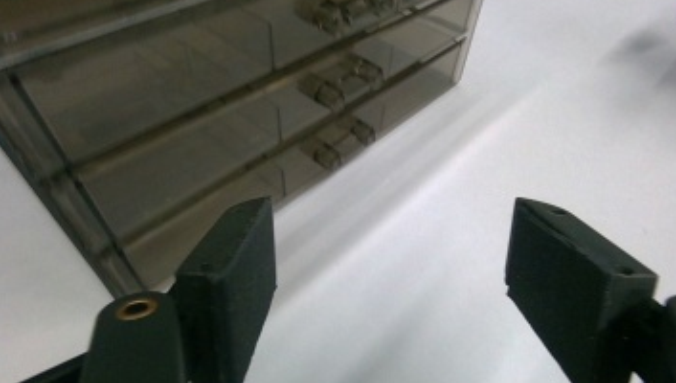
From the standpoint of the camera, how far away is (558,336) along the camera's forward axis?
7.7 cm

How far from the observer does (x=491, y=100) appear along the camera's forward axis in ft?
0.909

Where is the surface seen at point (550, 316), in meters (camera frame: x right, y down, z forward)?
(0.042, 0.025, 0.079)

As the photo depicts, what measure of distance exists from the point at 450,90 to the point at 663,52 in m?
0.208

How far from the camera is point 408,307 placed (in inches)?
6.90

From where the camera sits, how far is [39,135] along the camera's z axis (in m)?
0.104

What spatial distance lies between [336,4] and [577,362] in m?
0.132

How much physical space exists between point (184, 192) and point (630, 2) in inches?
18.01

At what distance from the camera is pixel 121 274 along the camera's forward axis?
0.490ft

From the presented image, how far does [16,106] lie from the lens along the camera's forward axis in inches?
3.83

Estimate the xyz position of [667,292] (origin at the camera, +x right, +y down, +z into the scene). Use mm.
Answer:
(154, 47, 185)

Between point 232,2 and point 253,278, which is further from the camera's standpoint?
point 232,2

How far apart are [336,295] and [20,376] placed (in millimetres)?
117

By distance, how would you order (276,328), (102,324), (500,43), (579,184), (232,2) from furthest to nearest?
(500,43) → (579,184) → (276,328) → (232,2) → (102,324)

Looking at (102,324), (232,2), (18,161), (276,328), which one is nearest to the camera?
(102,324)

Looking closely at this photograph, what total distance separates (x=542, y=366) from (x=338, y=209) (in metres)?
0.113

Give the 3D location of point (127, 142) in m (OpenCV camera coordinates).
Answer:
(-0.061, -0.014, 0.124)

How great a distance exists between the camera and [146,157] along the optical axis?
13.2 centimetres

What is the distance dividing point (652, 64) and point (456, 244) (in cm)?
26.4

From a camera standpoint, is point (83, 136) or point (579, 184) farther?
point (579, 184)

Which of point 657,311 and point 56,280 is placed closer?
point 657,311

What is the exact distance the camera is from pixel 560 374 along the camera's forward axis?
15.8cm

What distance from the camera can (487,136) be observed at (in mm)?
252
